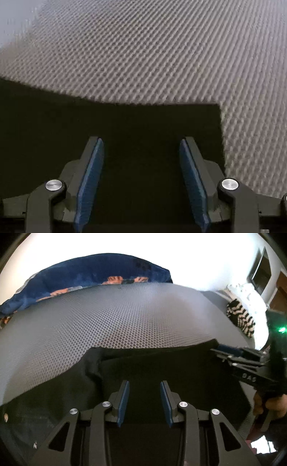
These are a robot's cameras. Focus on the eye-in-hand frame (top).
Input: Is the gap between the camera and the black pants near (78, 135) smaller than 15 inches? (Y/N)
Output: Y.
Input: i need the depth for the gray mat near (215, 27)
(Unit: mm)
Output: Roughly 197 millimetres.
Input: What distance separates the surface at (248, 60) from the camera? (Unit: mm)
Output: Roughly 178 millimetres.
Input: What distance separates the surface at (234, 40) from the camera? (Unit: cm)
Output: Roughly 18.8 centimetres.
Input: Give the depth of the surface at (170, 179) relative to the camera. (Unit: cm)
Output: Roughly 13.4 centimetres.
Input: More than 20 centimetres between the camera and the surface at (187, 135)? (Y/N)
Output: N.
